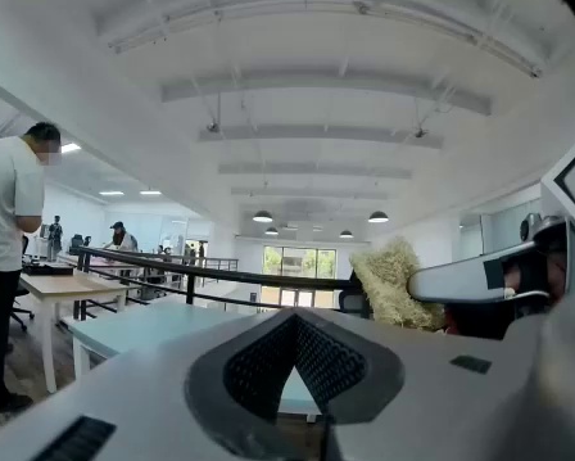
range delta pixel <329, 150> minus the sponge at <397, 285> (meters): 4.54
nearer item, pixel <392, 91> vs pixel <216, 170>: pixel <392, 91>
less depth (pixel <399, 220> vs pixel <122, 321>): pixel <122, 321>
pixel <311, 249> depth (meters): 7.69
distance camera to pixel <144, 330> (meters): 0.68
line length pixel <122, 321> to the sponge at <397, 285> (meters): 1.10
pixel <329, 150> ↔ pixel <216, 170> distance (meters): 3.46
